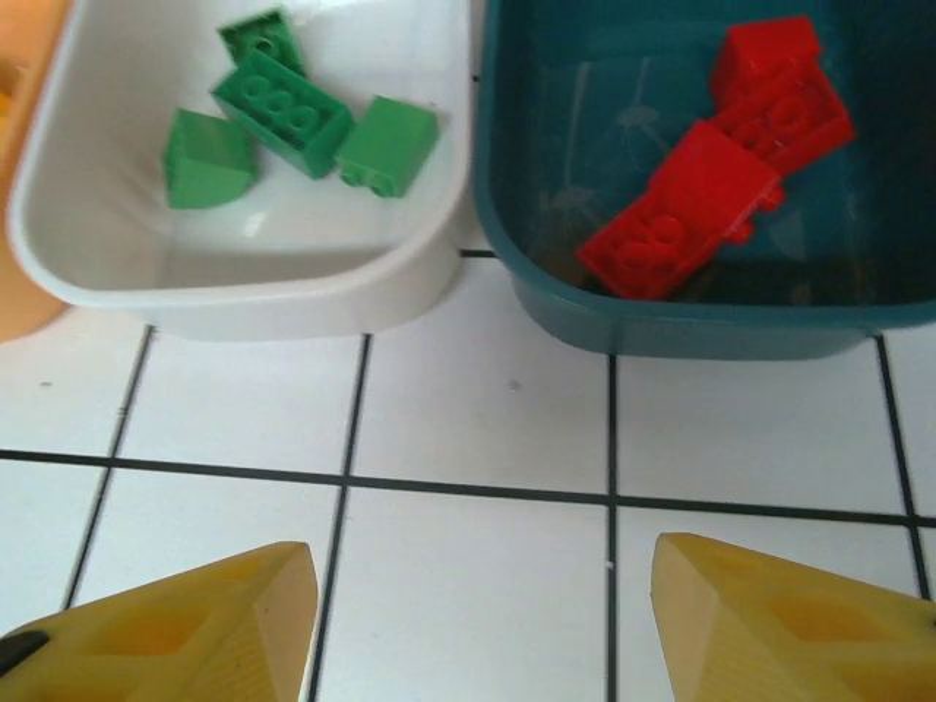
[request] Is it wrong to say that the red lego at pixel [794, 120] sits left of the green lego at pixel [382, 157] from the camera's point of view?
[reply] yes
[request] If one person said the red lego at pixel [794, 120] is left of the green lego at pixel [382, 157] and another said the green lego at pixel [382, 157] is left of the red lego at pixel [794, 120], which claim would be wrong, the second claim or the first claim?
[reply] the first claim
